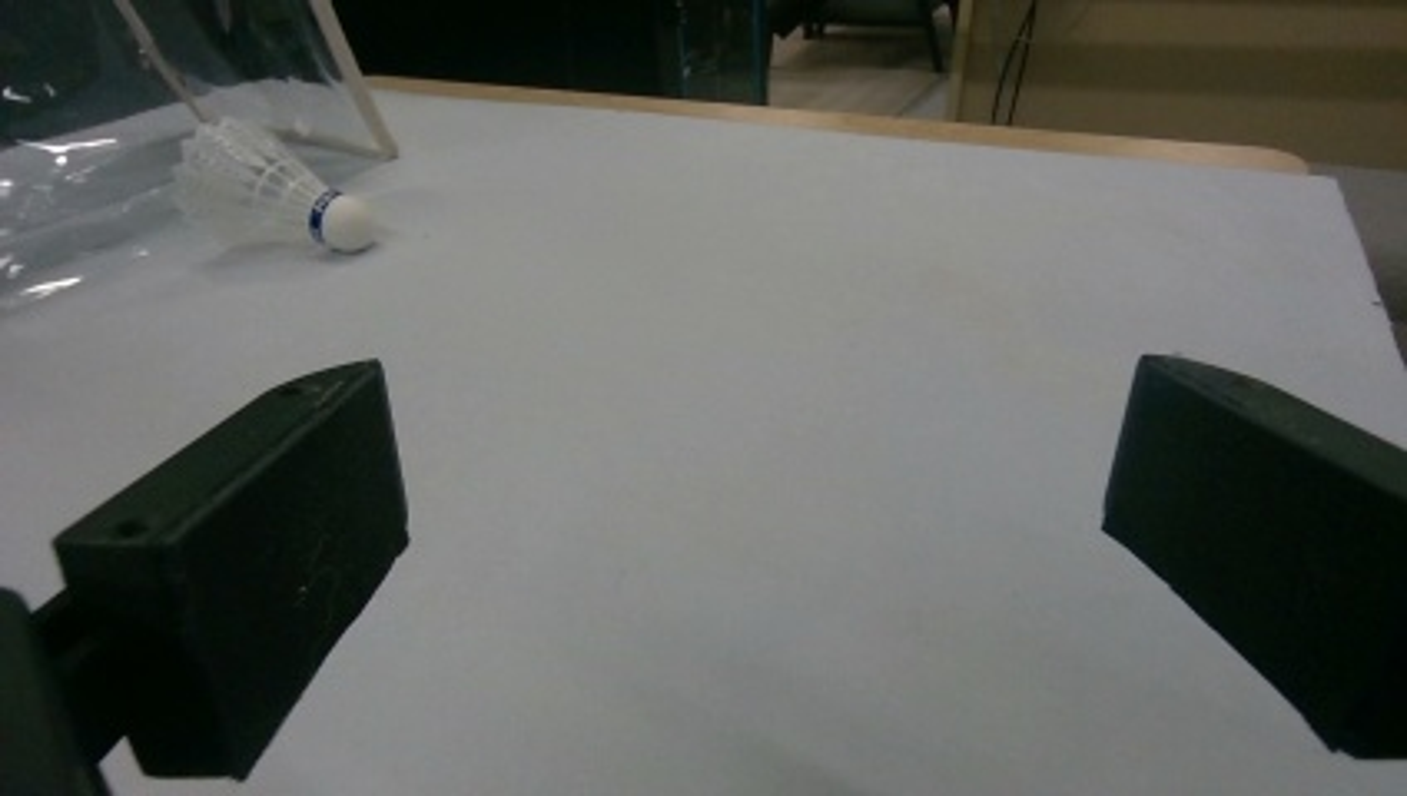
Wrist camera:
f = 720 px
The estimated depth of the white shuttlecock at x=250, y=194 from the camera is 33 centimeters.
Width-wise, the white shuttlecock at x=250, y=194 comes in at 5 centimeters.
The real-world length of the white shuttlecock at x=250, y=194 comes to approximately 9 centimeters.
